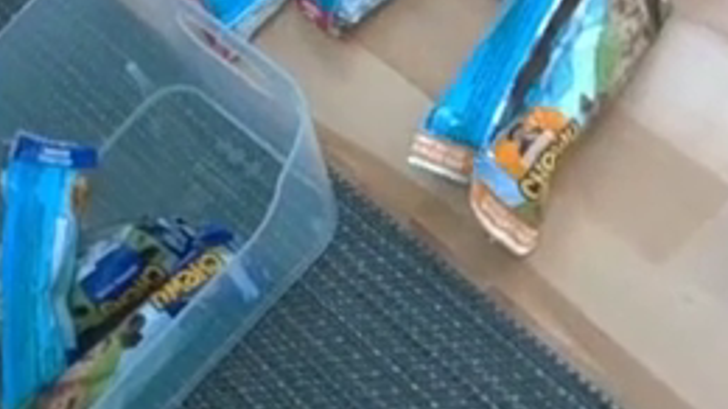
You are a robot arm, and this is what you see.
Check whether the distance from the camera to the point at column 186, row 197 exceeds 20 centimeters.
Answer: Yes
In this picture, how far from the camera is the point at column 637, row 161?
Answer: 37.0 centimeters
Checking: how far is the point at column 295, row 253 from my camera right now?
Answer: 36.3 centimeters
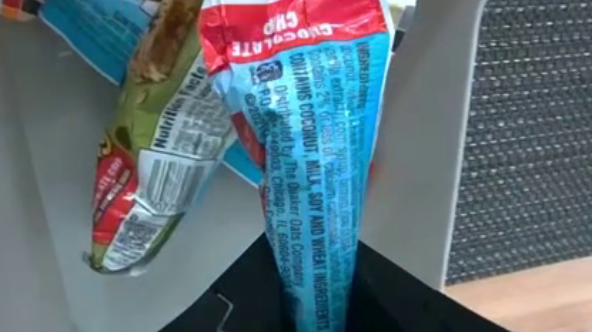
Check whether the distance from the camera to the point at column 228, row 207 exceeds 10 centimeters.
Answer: Yes
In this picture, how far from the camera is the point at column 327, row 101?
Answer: 7.3 centimeters
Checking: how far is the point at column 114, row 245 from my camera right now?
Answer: 13.9 centimeters
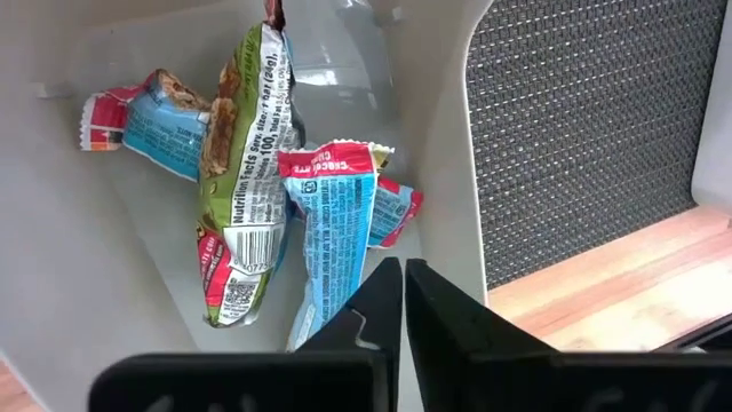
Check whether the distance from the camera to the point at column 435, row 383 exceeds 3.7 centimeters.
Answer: Yes
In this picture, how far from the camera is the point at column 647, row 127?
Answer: 22.4 centimeters
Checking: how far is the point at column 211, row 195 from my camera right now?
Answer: 12.6 centimeters
